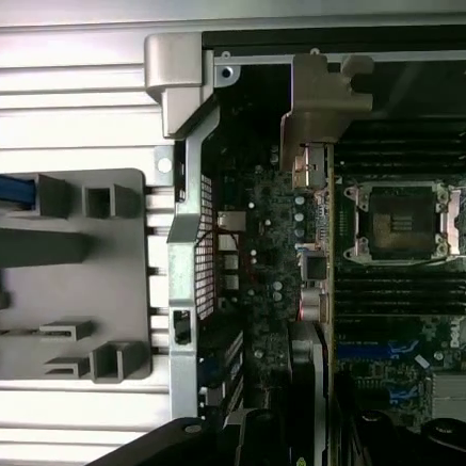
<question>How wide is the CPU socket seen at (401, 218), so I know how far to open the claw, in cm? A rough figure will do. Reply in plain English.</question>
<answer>The CPU socket seen at (401, 218) is approximately 8 centimeters in width.</answer>
